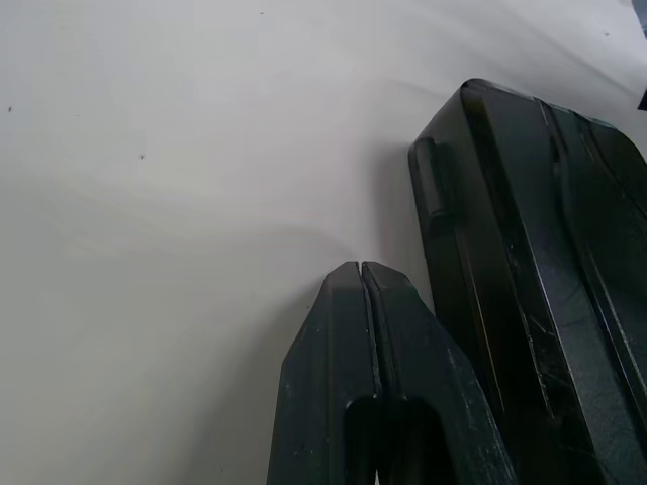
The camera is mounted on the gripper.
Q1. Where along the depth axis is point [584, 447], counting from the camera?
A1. I'd estimate 2.7 inches.

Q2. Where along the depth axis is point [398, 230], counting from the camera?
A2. I'd estimate 4.7 inches.

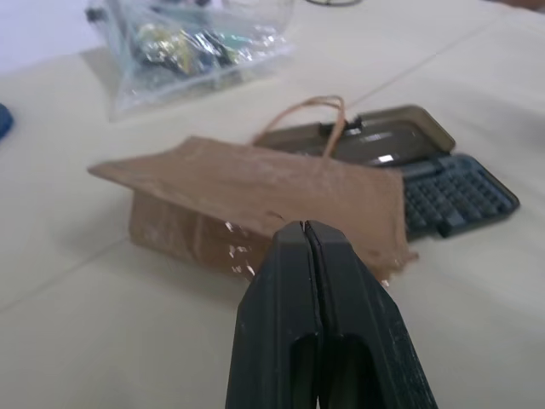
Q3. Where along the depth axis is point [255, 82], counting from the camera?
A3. I'd estimate 17.6 inches.

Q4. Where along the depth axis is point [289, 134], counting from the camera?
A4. I'd estimate 13.9 inches.

